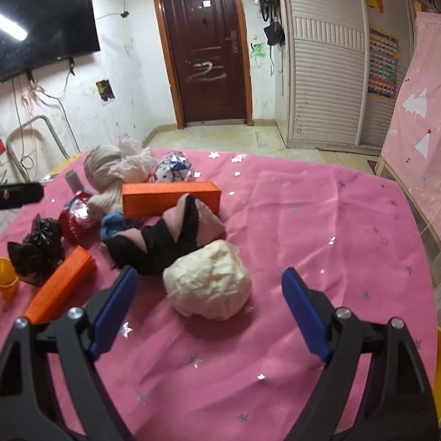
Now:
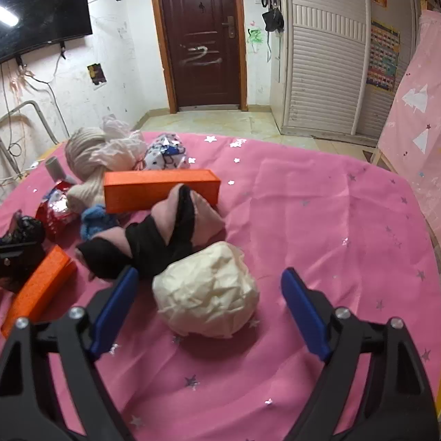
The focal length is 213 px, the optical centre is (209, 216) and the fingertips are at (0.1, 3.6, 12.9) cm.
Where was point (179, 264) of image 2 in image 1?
[186, 257]
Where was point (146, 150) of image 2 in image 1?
[157, 166]
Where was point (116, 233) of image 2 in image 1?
[134, 232]
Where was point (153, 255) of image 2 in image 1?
[164, 250]
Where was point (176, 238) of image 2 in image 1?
[184, 237]
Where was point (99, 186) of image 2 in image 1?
[116, 196]
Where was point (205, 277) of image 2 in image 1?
[206, 264]
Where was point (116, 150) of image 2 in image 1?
[131, 165]
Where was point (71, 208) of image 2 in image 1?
[91, 215]
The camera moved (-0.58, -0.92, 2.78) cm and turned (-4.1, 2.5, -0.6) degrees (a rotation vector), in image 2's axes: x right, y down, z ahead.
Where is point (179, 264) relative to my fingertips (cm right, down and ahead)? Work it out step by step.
In image 1: (186, 257)
Lens distortion: small
Without the rotation = (186, 257) rotated by (4.1, -2.5, 0.6) degrees = (177, 241)
Parallax in y = 241 - 264 = -23 px
Pixels from centre = 241 - 216 = 25 px
Depth = (focal length * move down - pixels from centre * move ahead) / parallax = (213 * (-0.92) - 25 * 2.78) / (-23) = (-195.96 - 69.5) / (-23) = -265.46 / (-23) = 11.5 cm
Right of the camera = (x - centre x) * depth / focal length = (179 - 209) * 11.5 / 213 = -1.6 cm
Down from the camera = (y - centre y) * depth / focal length = (264 - 216) * 11.5 / 213 = 2.6 cm
Offset = (right, down, depth) - fingertips = (-1.6, 2.6, 11.5) - (0.1, 3.6, 12.9) = (-1.7, -1.0, -1.4) cm
If I closed now, would that point be between the fingertips? maybe
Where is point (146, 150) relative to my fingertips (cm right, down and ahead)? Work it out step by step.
In image 1: (157, 166)
Lens distortion: small
Without the rotation = (157, 166) rotated by (4.1, -2.5, 0.6) degrees = (147, 148)
Parallax in y = 148 - 150 = -2 px, too small to triangulate
Depth by eye: about 20.3 cm
Right of the camera: about -6.4 cm
Down from the camera: about -6.7 cm
Offset = (right, down, depth) - fingertips = (-6.4, -6.7, 20.3) - (0.1, 3.6, 12.9) = (-6.5, -10.3, 7.4) cm
If I closed now, would that point be between the fingertips? no
